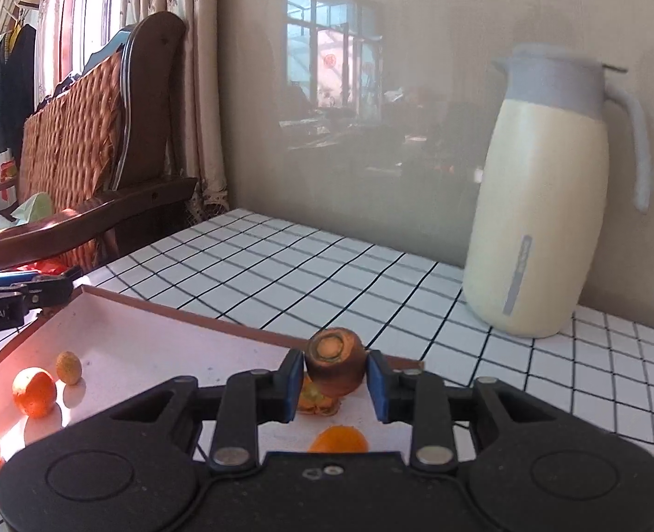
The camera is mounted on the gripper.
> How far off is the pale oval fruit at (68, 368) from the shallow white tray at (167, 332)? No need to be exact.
Roughly 10 cm in a straight line.
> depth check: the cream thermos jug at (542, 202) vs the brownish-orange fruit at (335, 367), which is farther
It would be the cream thermos jug.
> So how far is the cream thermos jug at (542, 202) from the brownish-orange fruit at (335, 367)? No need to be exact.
About 23 cm apart.
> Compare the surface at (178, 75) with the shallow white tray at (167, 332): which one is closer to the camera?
It looks like the shallow white tray at (167, 332) is nearer.
